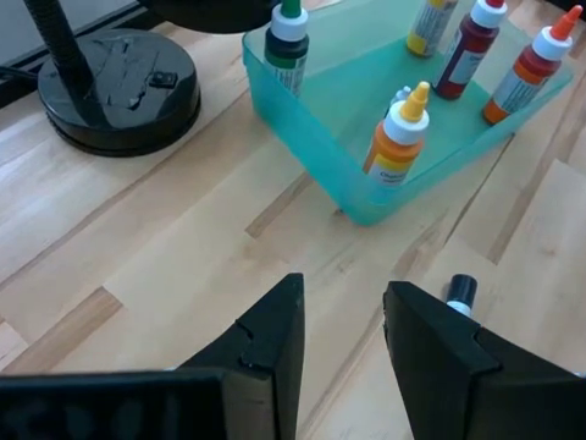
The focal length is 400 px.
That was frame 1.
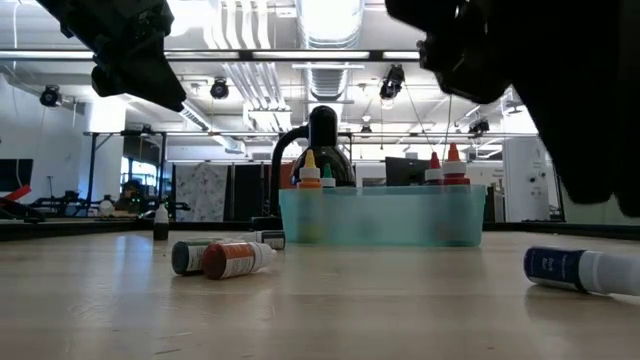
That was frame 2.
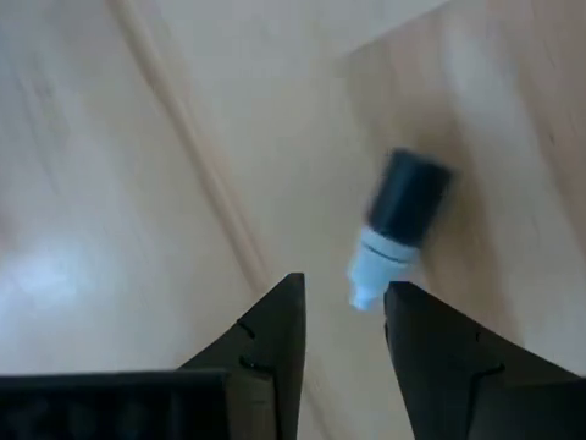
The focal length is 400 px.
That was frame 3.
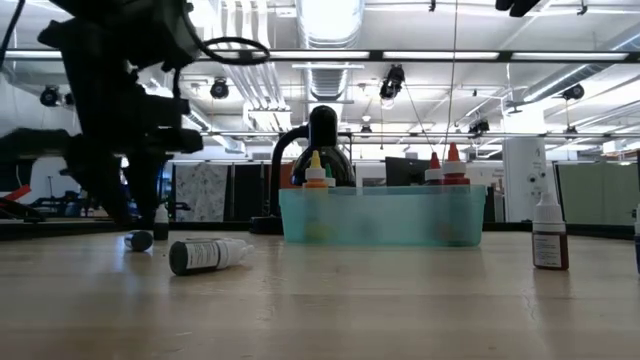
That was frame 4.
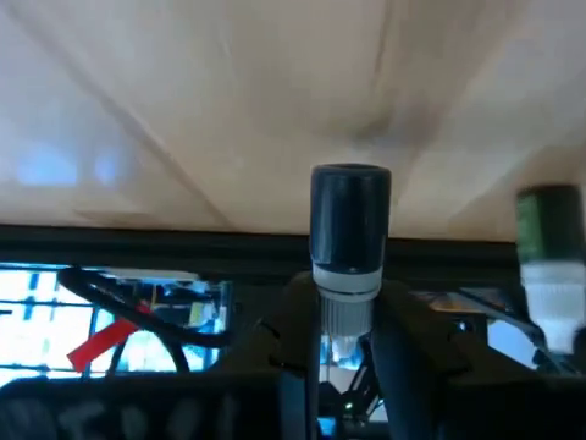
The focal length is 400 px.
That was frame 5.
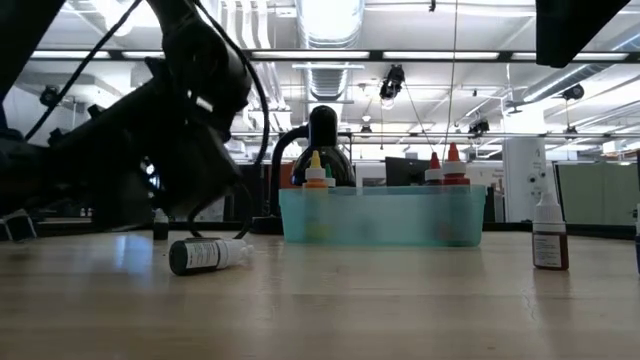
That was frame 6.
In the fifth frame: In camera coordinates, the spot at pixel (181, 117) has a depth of 4 inches.
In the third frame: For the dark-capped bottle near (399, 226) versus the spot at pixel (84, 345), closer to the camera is the dark-capped bottle near (399, 226).
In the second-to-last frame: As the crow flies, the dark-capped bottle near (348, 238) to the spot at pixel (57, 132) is 3 inches.
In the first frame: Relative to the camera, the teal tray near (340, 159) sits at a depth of 11 inches.
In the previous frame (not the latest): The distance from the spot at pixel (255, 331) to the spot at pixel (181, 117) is 2 inches.
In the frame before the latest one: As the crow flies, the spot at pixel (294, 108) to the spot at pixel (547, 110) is 2 inches.
